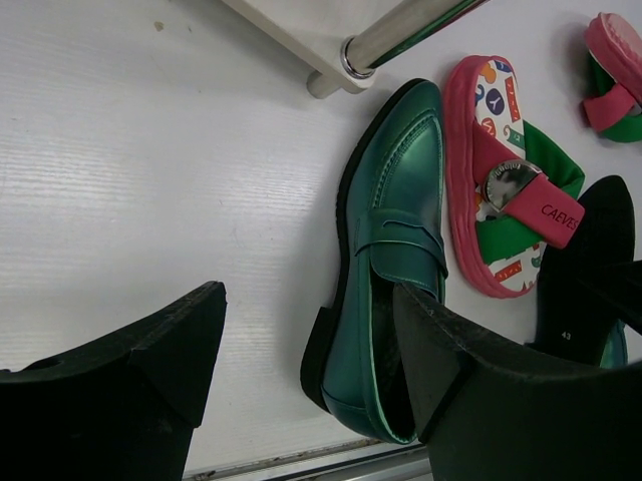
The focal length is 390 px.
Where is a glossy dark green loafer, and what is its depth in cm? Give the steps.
Position in the image: (388, 200)
Edges: (353, 429), (423, 79)
Size in the image = sqrt((423 - 353)^2 + (429 - 79)^2) = 357 px
True size: about 28.8 cm
Distance = focal length * true size / size in the image = 390 * 28.8 / 357 = 31.5 cm
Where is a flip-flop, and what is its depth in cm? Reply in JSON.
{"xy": [514, 184], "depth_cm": 35.5}
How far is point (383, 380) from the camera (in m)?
0.27
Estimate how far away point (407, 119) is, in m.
0.32
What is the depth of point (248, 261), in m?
0.32
